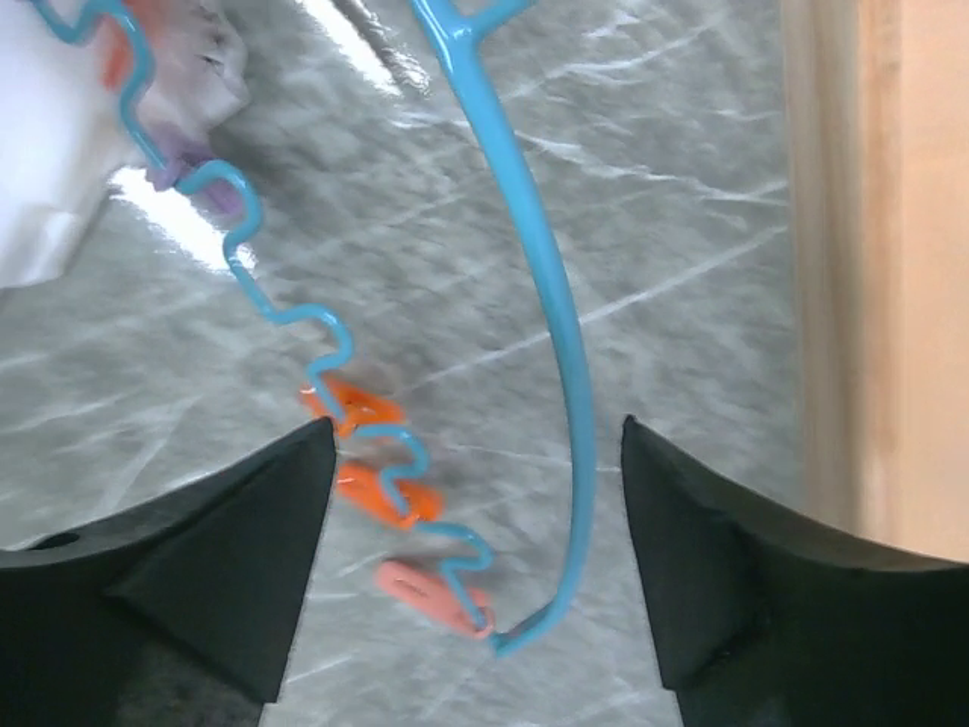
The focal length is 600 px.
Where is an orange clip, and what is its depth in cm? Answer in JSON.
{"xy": [358, 483], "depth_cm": 29.5}
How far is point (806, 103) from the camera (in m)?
0.253
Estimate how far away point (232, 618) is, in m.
0.093
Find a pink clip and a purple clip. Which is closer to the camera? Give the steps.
Pink clip: pixel (409, 583), depth ≈ 31.3 cm
Purple clip: pixel (186, 155), depth ≈ 24.7 cm
Comparison: 24.7 < 31.3
Closer: purple clip
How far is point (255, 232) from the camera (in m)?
0.258
